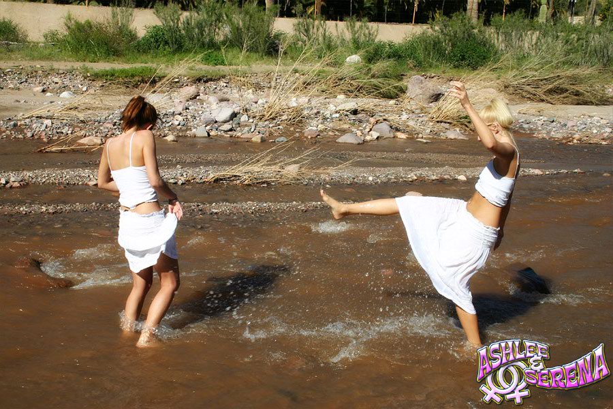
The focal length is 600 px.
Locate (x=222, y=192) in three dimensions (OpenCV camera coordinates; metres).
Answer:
(-1.15, -0.16, 8.21)

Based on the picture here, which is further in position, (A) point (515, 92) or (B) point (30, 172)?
(A) point (515, 92)

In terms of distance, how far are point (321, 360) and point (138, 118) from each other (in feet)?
6.77

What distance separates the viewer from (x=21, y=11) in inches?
880

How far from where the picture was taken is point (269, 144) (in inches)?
465

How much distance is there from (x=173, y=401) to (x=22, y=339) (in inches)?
52.6

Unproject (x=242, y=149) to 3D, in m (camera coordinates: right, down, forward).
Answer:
(-1.21, -1.03, 11.27)

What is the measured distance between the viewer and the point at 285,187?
8.57 metres

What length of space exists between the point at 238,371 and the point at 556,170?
8036 millimetres

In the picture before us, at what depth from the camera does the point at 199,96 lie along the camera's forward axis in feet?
52.4

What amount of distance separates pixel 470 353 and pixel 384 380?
0.71 meters

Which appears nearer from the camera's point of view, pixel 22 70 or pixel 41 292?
pixel 41 292

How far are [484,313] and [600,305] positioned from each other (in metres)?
1.07

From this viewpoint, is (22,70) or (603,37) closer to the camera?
(22,70)

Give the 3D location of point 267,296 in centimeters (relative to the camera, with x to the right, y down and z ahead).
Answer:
(-34, 80, 522)

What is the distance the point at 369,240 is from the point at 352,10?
29.0 meters

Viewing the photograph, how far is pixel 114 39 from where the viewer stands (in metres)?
19.7

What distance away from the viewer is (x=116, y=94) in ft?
49.5

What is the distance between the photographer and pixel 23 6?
22391mm

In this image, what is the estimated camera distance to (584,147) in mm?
13016

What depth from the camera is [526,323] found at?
4949 mm

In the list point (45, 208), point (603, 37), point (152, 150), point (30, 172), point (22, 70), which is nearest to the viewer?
point (152, 150)

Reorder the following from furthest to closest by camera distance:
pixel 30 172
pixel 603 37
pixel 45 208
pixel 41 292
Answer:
pixel 603 37 > pixel 30 172 > pixel 45 208 > pixel 41 292
